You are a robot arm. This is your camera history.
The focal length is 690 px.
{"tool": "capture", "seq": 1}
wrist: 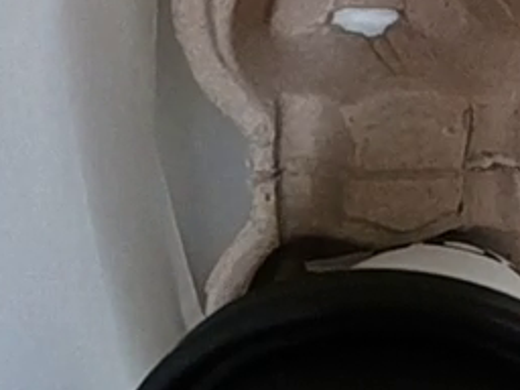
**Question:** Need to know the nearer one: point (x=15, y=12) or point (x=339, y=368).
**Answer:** point (x=339, y=368)

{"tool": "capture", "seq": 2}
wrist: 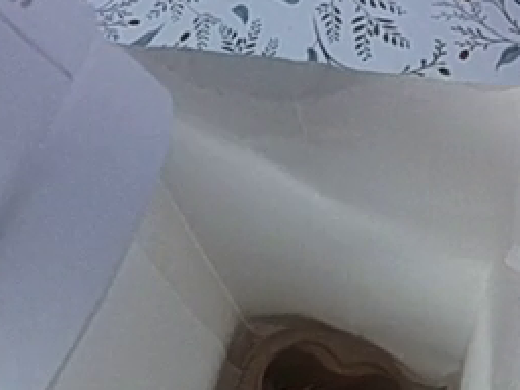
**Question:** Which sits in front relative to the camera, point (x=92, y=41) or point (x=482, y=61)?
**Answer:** point (x=92, y=41)

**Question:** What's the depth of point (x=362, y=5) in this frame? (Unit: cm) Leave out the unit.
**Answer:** 52.8

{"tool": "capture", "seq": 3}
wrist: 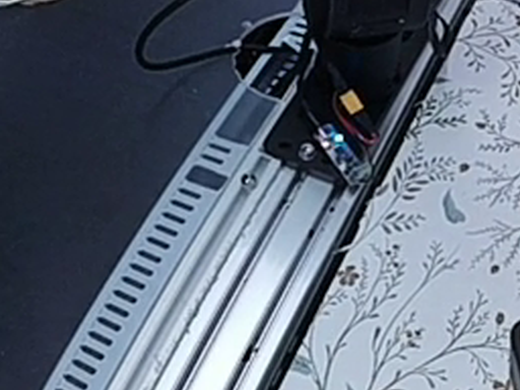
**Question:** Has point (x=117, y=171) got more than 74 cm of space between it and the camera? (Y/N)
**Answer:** N.

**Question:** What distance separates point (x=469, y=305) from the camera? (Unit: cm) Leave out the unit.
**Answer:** 43.6

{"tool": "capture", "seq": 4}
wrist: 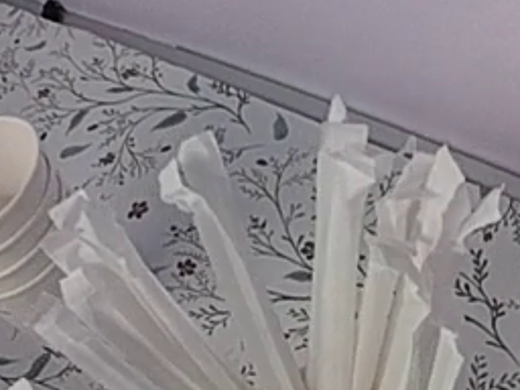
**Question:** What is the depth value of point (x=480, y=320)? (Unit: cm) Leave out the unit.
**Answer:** 40.2

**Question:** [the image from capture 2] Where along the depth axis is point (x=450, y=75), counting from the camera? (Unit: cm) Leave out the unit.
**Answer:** 48.3

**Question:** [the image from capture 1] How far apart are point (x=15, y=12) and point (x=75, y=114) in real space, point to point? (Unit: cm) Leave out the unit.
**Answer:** 3.3

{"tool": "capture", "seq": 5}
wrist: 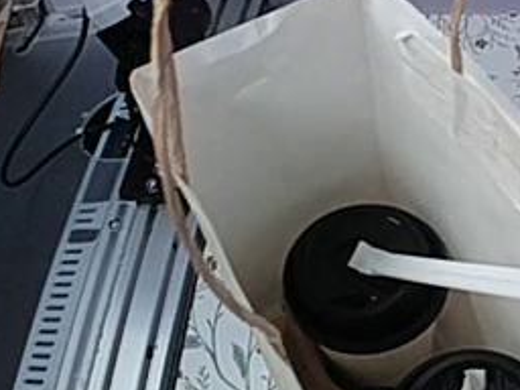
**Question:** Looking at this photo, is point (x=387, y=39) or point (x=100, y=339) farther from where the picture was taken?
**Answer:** point (x=100, y=339)

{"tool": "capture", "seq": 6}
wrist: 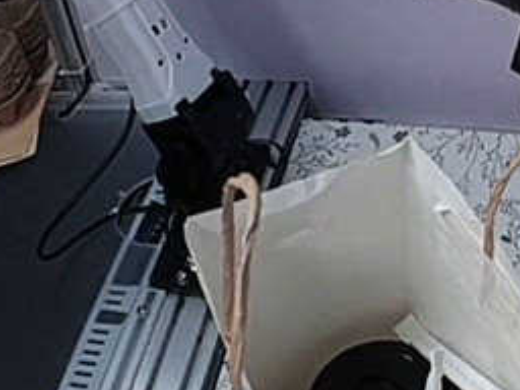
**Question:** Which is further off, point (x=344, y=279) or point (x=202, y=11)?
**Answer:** point (x=202, y=11)

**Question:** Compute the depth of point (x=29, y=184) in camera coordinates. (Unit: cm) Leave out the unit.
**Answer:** 77.4

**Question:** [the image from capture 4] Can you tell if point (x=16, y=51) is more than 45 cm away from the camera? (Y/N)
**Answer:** Y.

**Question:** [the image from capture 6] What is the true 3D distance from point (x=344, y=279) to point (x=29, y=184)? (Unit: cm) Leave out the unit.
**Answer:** 52.0

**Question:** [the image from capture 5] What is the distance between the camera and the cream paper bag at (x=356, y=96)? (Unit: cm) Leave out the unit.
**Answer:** 34.0

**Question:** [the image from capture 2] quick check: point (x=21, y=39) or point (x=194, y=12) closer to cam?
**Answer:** point (x=21, y=39)

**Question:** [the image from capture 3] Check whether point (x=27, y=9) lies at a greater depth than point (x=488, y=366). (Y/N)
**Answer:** Y.

